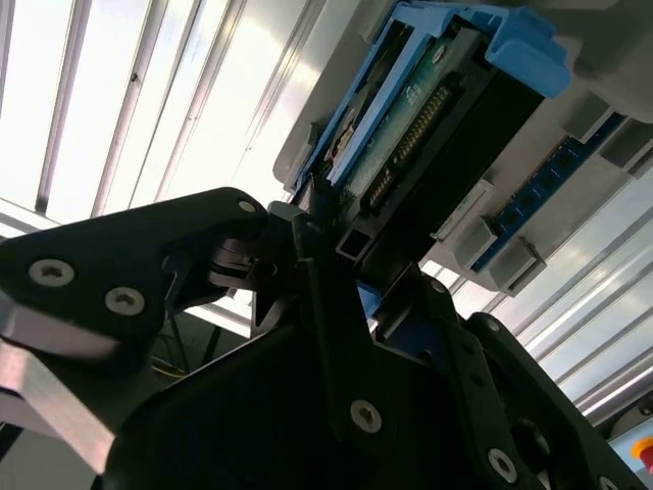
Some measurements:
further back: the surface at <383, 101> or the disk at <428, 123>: surface at <383, 101>
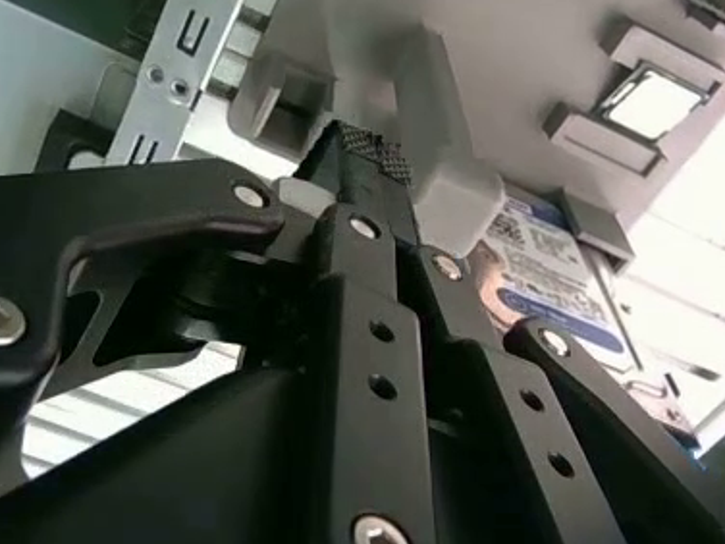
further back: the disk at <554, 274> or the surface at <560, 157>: surface at <560, 157>
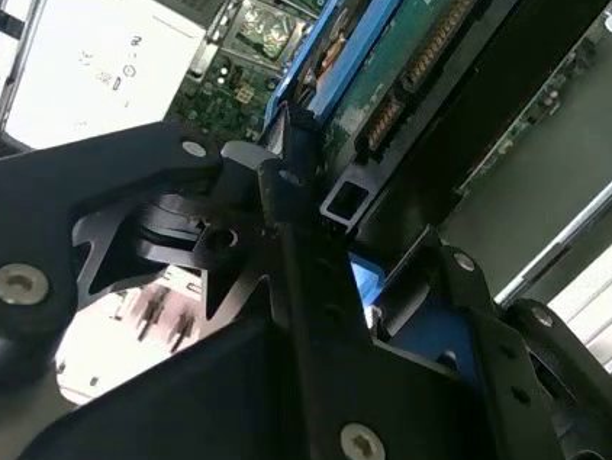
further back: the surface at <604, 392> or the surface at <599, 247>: surface at <599, 247>
